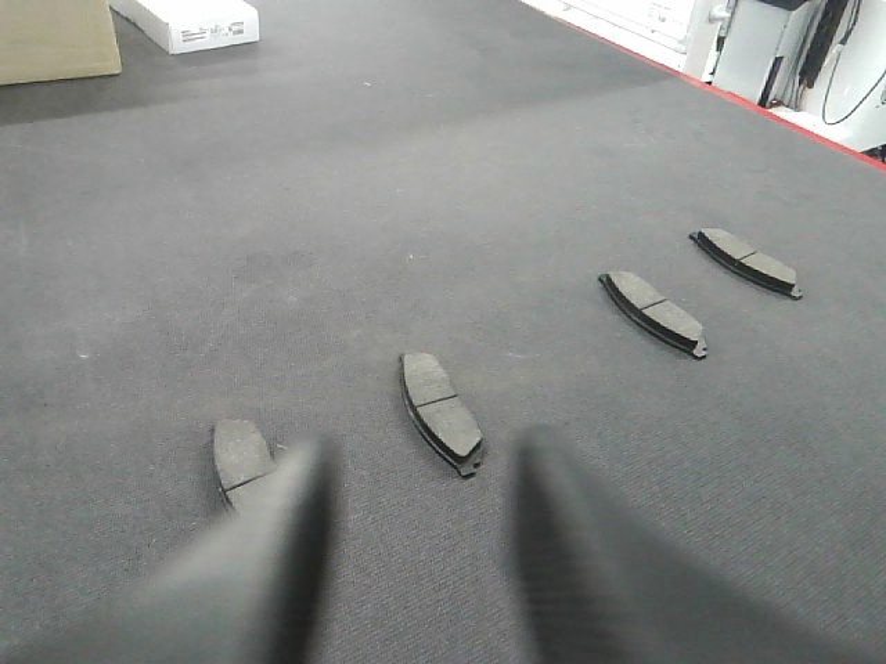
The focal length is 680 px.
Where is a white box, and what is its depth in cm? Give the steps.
Position in the image: (186, 26)
Opposite edges: (139, 26), (258, 26)
Size in pixels = 258 - 139 = 119 px
Physical size ≈ 17.4 cm
Depth = focal length * physical size / size in pixels = 680 * 17.4 / 119 = 99.4 cm
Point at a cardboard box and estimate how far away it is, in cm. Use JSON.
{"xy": [53, 40], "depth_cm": 84.7}
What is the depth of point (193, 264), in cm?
58.9
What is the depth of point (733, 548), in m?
0.41
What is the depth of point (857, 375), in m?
0.53
